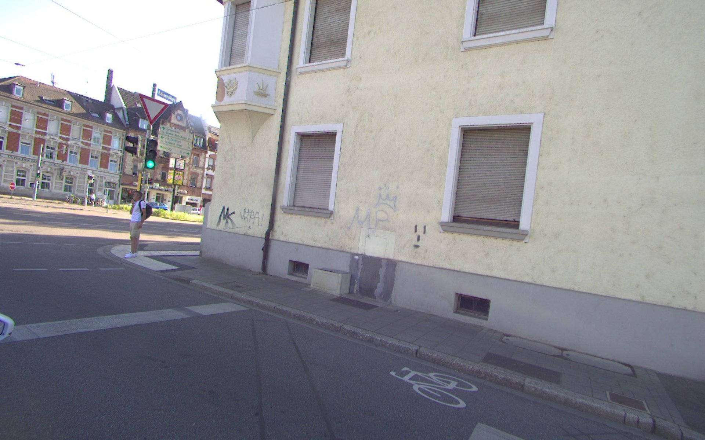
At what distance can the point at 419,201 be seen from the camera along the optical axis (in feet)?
23.3

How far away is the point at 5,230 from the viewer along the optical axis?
11383mm

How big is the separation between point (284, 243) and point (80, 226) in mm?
12392

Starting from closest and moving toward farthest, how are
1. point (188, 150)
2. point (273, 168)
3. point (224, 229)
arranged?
point (273, 168)
point (224, 229)
point (188, 150)

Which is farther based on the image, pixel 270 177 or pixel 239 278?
pixel 270 177

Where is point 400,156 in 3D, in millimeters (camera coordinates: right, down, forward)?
(943, -1430, 7329)

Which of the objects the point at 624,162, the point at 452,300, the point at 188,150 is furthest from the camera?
the point at 188,150

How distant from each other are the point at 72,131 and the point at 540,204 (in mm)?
60746

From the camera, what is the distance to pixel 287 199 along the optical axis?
8859mm

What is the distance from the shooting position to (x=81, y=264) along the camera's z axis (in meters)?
7.85

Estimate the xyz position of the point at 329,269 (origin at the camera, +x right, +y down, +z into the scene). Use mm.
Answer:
(-540, 836, 7929)

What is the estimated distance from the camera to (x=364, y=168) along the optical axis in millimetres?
7771

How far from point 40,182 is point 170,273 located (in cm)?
5306

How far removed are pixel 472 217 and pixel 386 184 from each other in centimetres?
185

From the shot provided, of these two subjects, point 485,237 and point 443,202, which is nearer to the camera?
point 485,237

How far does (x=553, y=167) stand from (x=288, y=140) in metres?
5.88

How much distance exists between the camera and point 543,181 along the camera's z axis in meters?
6.00

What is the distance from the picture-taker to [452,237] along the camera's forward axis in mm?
6741

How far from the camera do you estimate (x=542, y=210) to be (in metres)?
5.99

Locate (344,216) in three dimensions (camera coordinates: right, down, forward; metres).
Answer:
(-0.20, -0.29, 7.98)

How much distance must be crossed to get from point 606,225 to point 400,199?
136 inches

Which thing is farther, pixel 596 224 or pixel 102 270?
pixel 102 270

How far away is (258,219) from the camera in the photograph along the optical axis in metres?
9.36
